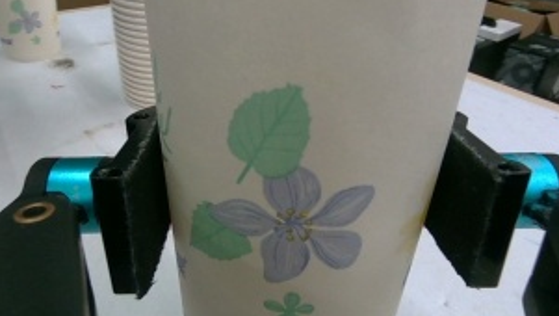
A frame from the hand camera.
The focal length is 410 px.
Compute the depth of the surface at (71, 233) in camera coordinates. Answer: Approx. 57 millimeters
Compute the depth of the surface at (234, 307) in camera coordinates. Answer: Approx. 70 millimeters
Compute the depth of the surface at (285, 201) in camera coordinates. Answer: Approx. 59 millimeters
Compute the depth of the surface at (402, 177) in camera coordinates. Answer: Approx. 62 millimeters
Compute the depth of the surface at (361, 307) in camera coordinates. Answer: Approx. 71 millimeters
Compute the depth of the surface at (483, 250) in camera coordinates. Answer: Approx. 69 millimeters
